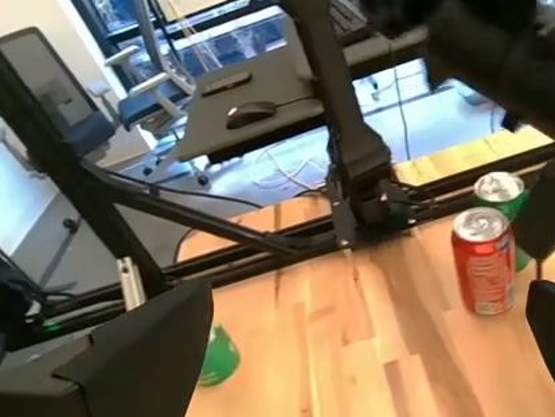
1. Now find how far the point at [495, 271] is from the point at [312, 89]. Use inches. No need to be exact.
A string stretched from the point at [312, 89] to the point at [495, 271] would measure 29 in.
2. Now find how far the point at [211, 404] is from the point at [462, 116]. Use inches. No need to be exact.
A string stretched from the point at [462, 116] to the point at [211, 404] would measure 92 in.
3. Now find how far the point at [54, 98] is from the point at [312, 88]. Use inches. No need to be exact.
A string stretched from the point at [312, 88] to the point at [54, 98] would measure 93 in.
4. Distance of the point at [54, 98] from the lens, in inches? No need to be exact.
The point at [54, 98] is at a depth of 115 in.
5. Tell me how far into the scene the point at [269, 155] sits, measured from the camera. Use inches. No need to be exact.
From the lens, the point at [269, 155] is about 113 in away.
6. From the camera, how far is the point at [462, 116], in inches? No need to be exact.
The camera sees the point at [462, 116] at a depth of 96 in.
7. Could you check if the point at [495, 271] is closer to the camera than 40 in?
yes
